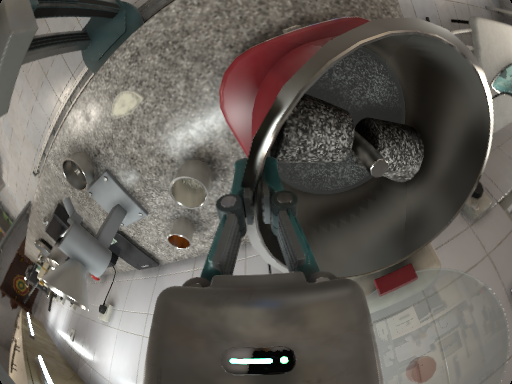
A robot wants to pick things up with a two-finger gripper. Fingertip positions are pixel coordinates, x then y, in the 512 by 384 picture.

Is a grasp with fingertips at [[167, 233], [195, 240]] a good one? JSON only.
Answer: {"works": true}

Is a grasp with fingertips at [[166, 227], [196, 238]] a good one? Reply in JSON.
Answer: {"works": true}

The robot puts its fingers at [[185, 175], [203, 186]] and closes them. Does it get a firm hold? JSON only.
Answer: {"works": false, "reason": "too_narrow"}

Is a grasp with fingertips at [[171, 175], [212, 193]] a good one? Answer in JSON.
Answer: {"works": true}

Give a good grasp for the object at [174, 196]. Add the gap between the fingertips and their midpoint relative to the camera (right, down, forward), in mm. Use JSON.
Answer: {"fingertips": [[171, 175], [213, 192]], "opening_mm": 90, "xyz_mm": [-125, -16, 363]}

